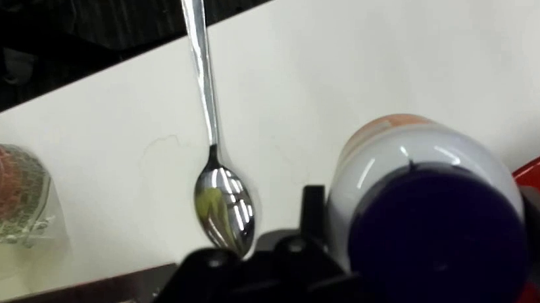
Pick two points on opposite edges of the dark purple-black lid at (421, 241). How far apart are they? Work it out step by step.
True size ≈ 5.1 cm
Endpoints: (348, 241), (525, 241)
Size in the image = 525 - 348 = 177 px
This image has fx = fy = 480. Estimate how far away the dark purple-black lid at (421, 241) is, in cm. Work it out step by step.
Distance = focal length * true size / size in the image = 480 * 5.1 / 177 = 13.8 cm
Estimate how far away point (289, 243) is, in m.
0.12
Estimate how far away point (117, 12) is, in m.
1.32
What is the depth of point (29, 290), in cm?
39.3
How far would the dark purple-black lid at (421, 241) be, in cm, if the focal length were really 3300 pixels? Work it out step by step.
Distance = focal length * true size / size in the image = 3300 * 5.1 / 177 = 95.1 cm
